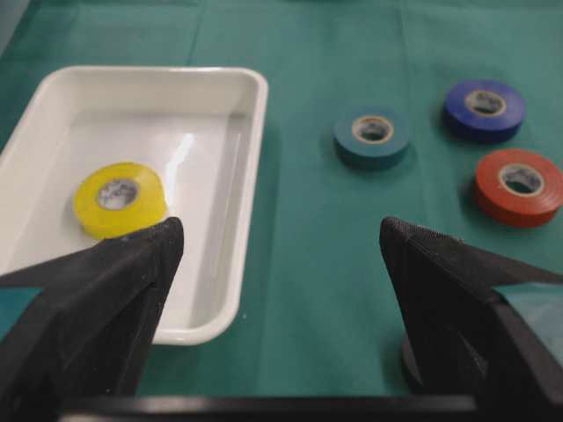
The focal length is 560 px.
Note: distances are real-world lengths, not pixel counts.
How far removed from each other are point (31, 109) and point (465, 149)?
0.42 metres

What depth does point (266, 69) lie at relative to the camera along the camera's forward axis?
0.62m

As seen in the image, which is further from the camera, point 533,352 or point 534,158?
point 534,158

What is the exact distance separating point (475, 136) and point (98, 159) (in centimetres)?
36.2

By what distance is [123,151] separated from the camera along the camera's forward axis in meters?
0.55

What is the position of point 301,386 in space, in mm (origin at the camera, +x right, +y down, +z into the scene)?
(19, 125, 390)

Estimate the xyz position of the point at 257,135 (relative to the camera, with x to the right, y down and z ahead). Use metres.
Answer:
(-0.015, -0.063, 0.499)

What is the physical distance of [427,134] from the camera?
21.44 inches

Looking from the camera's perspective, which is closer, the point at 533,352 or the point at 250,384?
the point at 533,352

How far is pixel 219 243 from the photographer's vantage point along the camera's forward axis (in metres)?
0.47

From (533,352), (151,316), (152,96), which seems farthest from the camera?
(152,96)

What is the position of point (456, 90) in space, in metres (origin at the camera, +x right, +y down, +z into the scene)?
(0.182, -0.117, 0.560)

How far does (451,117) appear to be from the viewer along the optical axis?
0.54 metres

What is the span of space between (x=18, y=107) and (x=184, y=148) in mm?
200

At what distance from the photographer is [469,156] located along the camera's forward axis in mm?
524

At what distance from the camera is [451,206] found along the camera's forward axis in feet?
1.60

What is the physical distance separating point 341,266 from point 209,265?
107mm

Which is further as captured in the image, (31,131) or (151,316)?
(31,131)

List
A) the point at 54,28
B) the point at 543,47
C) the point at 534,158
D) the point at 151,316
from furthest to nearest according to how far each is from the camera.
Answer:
the point at 54,28 → the point at 543,47 → the point at 534,158 → the point at 151,316

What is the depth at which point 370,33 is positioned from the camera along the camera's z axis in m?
0.66

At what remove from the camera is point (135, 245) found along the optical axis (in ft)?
0.42

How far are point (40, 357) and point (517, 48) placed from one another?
65.6cm
